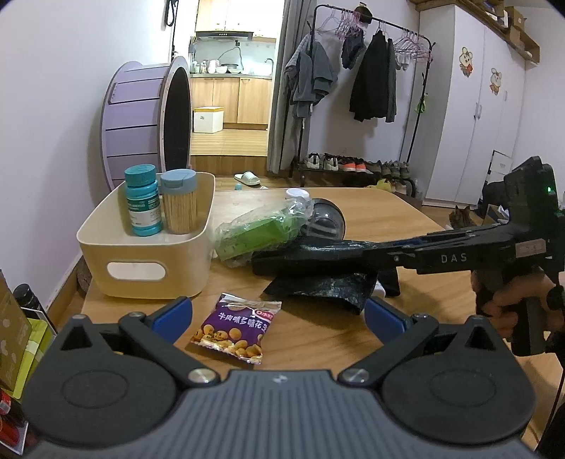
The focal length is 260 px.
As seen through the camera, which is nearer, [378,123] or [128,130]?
[128,130]

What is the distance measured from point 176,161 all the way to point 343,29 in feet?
5.121

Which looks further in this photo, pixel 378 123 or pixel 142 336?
pixel 378 123

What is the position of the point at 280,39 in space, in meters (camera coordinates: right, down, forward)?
(0.002, -1.507, 1.594)

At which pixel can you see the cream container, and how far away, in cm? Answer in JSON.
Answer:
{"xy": [152, 247], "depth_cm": 19.8}

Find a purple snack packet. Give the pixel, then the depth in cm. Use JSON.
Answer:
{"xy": [237, 328], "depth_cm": 20.7}

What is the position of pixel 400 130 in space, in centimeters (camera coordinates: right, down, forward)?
(108.7, -95.0, 205.1)

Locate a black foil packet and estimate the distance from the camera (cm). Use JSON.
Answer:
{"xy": [318, 286], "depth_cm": 24.9}

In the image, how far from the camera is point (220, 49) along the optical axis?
2995 millimetres

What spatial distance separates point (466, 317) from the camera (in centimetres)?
24.4

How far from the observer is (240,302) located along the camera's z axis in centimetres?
23.9

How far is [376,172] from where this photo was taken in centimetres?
197.5

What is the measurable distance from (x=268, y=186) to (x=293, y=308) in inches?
68.56

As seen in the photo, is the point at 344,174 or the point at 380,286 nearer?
the point at 380,286

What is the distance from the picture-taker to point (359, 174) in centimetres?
199.5

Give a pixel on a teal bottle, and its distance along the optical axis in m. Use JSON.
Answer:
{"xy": [141, 201], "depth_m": 0.304}

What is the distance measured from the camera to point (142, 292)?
223 mm

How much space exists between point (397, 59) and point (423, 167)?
91.6cm

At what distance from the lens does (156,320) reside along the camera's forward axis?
0.333 ft

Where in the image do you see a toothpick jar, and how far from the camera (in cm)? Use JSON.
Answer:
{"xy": [178, 201], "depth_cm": 31.9}

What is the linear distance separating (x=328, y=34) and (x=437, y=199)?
1634mm

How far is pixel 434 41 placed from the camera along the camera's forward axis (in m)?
1.443
